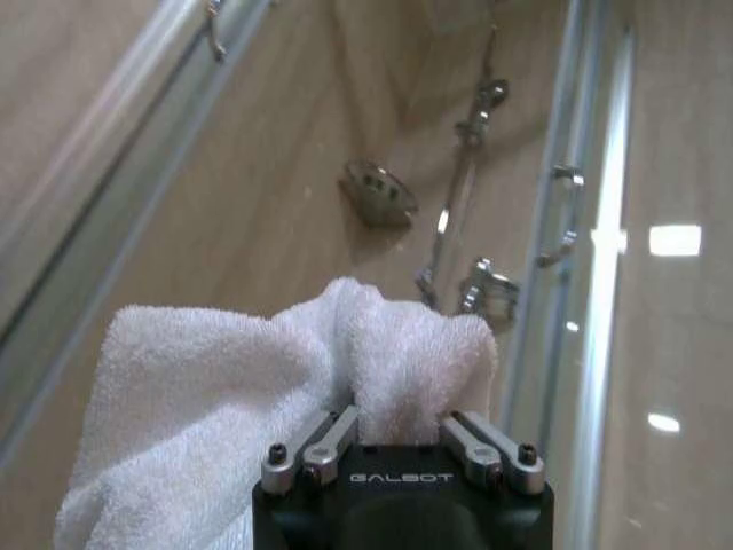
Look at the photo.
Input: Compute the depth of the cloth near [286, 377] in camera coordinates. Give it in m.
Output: 0.192 m
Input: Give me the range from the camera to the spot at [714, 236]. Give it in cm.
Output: 77.7 cm
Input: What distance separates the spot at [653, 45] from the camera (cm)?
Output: 99.6 cm
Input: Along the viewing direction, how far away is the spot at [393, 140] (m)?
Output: 1.445 m
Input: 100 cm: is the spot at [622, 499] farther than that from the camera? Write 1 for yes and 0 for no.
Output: 0
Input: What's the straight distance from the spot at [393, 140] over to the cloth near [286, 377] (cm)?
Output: 133.8 cm
